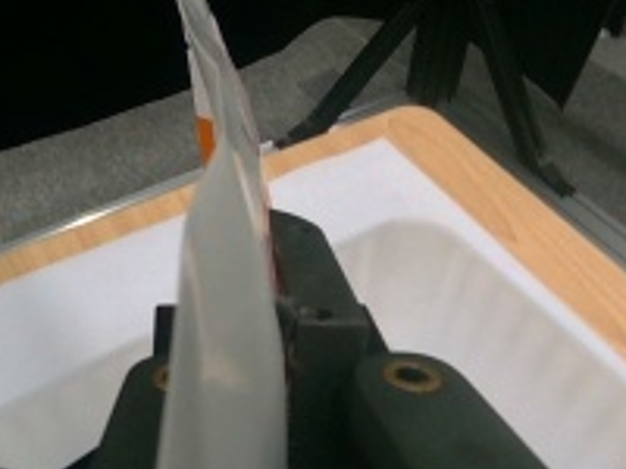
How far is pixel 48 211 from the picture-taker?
126.4 centimetres

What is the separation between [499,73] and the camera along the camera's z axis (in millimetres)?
1349

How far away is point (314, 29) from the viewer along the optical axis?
1692 millimetres

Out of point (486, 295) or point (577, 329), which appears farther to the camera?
point (577, 329)

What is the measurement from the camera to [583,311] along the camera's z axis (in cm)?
42.0

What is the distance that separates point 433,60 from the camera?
1.496m

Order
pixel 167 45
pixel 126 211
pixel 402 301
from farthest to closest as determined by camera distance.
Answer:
pixel 167 45, pixel 126 211, pixel 402 301

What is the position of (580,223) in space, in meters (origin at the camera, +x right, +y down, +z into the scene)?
(0.474, -0.020, 1.334)

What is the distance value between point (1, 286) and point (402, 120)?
1.042ft

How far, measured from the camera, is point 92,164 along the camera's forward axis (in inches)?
53.37

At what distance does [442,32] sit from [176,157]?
600 millimetres

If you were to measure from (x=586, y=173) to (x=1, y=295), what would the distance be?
1293 millimetres

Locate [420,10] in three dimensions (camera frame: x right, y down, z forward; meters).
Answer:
(0.207, -0.445, 1.401)

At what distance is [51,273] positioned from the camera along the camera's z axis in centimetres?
39.9

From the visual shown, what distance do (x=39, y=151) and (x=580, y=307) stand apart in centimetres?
121.5

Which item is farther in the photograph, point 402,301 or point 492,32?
point 492,32

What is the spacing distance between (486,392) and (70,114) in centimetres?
116.2

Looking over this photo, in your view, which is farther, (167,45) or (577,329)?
(167,45)

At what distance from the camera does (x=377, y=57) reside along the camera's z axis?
1400mm

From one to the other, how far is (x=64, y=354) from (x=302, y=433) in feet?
1.038

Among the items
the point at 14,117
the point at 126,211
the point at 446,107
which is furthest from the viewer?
the point at 446,107

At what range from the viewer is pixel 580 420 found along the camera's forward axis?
0.940ft

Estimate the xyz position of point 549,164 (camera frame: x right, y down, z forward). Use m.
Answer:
(0.438, -0.135, 1.387)
